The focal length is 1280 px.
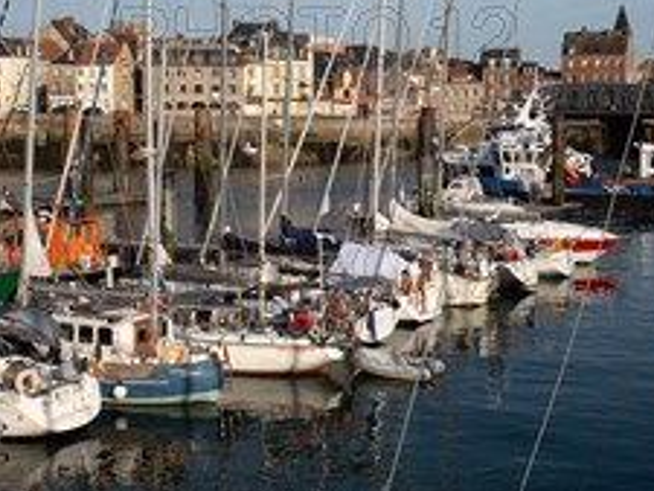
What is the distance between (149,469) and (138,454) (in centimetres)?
111

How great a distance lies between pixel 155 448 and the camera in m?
27.1

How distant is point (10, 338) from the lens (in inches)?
1162

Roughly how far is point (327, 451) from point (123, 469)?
4.03 m

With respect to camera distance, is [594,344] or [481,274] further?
[481,274]

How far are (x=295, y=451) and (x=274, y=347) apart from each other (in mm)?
5284

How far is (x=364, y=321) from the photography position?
34.3m

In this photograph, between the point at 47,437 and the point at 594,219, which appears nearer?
the point at 47,437

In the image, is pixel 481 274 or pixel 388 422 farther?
pixel 481 274

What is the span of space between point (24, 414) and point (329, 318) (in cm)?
952

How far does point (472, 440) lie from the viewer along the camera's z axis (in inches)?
1066

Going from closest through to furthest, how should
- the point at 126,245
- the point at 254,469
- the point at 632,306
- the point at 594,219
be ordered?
1. the point at 254,469
2. the point at 632,306
3. the point at 126,245
4. the point at 594,219

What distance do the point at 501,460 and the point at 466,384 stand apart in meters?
6.85

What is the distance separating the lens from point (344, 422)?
2876cm

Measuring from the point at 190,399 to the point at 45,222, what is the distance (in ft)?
53.9

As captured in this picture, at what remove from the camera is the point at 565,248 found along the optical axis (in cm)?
5210

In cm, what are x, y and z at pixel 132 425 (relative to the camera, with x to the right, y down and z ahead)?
(-421, 388, 2887)

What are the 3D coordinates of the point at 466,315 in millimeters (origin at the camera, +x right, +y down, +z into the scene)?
(4542, 2238, 41841)

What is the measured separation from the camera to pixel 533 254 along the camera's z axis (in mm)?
48433

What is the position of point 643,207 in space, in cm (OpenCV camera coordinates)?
(1795, -212, 7196)

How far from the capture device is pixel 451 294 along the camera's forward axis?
4262 centimetres

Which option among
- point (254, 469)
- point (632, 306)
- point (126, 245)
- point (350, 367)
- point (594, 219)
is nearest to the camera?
point (254, 469)

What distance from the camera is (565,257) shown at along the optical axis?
1919 inches
